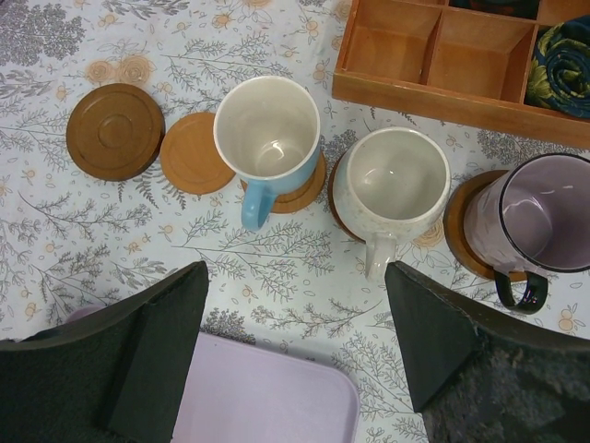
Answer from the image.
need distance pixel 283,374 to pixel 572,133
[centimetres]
35.6

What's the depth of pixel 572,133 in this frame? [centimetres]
33.4

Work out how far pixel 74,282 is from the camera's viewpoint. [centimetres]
38.0

